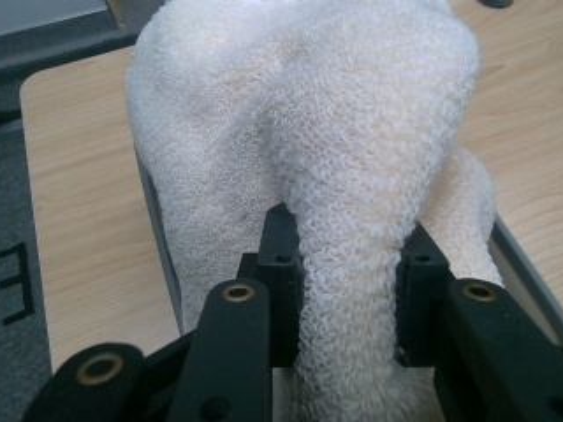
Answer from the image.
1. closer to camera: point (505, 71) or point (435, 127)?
point (435, 127)
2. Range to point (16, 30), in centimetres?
123.5
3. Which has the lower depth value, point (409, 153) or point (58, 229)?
point (409, 153)
